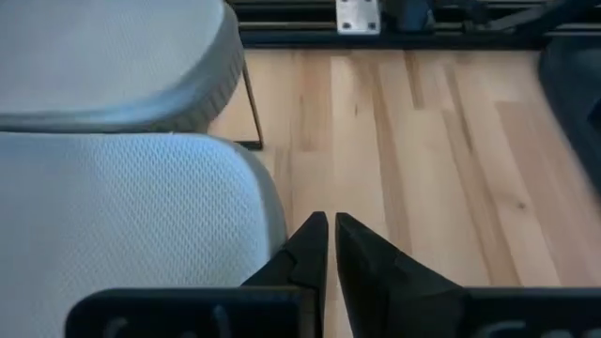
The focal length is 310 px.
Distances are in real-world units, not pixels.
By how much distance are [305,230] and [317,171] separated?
0.197 meters

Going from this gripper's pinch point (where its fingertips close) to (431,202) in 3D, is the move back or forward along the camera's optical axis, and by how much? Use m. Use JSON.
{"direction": "forward", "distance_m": 0.153}

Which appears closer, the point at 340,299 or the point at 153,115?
the point at 153,115

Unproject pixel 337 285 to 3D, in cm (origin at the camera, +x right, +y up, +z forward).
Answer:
(2.6, -8.6, 22.9)

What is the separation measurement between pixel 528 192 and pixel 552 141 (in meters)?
0.072

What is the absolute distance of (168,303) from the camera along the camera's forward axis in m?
0.034

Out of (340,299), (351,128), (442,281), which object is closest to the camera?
(442,281)

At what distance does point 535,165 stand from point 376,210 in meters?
0.158

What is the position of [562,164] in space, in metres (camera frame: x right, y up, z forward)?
(0.239, 0.007, 0.278)

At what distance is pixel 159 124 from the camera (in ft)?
0.328

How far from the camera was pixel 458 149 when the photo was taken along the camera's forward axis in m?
0.290

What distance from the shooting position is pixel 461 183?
0.271 meters

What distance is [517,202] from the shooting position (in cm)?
25.9

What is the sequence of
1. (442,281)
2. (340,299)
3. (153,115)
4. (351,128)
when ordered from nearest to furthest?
(442,281) → (153,115) → (340,299) → (351,128)

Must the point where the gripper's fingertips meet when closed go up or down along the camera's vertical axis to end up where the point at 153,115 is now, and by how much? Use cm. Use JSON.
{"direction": "up", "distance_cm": 3.8}

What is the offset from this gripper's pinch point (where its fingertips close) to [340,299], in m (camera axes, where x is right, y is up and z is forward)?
(0.017, -0.075, 0.114)

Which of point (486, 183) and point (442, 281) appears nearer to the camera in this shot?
point (442, 281)

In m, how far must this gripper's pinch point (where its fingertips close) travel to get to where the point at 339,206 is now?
0.156

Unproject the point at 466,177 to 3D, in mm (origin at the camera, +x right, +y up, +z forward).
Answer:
(148, -5, 274)

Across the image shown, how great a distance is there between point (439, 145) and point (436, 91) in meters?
0.075

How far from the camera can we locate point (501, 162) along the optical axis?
0.281 m

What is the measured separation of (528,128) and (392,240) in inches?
7.52

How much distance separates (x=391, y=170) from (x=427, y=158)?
39 millimetres

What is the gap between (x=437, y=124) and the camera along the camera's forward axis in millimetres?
308

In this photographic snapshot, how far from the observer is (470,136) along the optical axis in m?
0.298

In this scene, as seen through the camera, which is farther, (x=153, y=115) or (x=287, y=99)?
(x=287, y=99)

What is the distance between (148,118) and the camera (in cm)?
9.8
